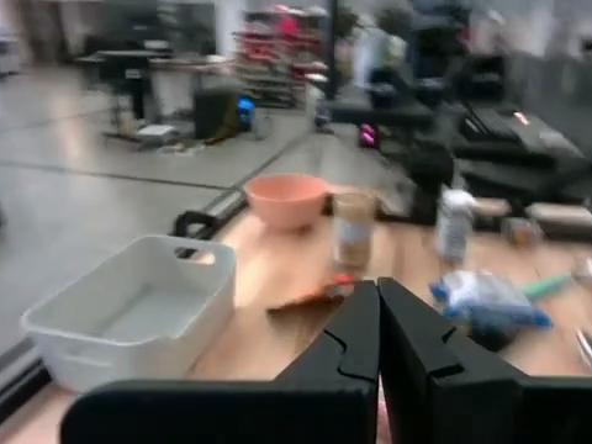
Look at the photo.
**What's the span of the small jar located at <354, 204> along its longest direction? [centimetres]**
about 11.0 cm

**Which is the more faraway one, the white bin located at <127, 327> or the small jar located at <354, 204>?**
the small jar

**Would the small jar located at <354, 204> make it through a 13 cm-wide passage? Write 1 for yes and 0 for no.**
1

